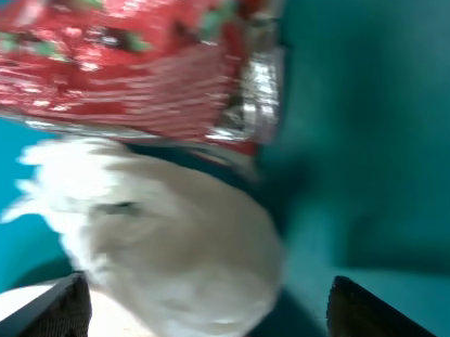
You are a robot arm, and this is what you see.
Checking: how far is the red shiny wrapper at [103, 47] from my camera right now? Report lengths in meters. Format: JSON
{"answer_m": 0.094}
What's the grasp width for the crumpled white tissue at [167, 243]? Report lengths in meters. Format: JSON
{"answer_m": 0.040}
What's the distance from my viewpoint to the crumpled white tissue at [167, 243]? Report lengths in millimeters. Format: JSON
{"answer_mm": 92}
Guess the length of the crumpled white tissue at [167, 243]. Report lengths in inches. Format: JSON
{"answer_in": 3.3}
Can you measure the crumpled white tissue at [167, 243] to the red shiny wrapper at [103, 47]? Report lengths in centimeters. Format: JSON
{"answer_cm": 5.5}
